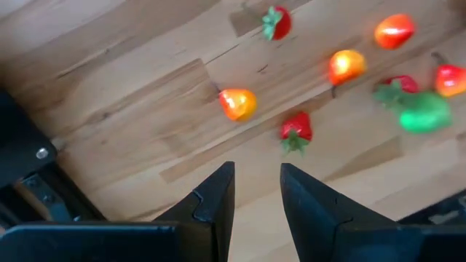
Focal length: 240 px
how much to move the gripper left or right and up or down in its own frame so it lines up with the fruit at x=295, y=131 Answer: 4.9 centimeters right / 2.2 centimeters down.
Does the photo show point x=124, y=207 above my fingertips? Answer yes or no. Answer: No.
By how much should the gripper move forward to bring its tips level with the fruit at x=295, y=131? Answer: 12.2 centimeters forward.
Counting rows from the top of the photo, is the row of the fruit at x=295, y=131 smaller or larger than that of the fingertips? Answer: Smaller.
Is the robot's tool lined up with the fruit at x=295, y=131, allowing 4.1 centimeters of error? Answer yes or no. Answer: No.
